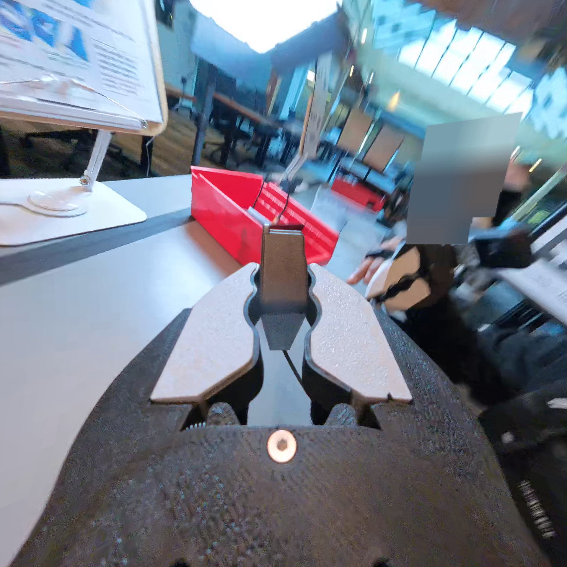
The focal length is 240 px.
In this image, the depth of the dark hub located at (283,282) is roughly 111 mm.
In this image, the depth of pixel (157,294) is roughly 343 mm.
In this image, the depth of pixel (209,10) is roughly 537 mm.
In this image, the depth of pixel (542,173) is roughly 4039 mm.
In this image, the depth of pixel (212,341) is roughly 79 mm.
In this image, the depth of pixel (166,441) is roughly 50 mm.
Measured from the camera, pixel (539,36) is 3243 mm away.
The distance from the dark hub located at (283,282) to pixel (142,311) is 275 mm.
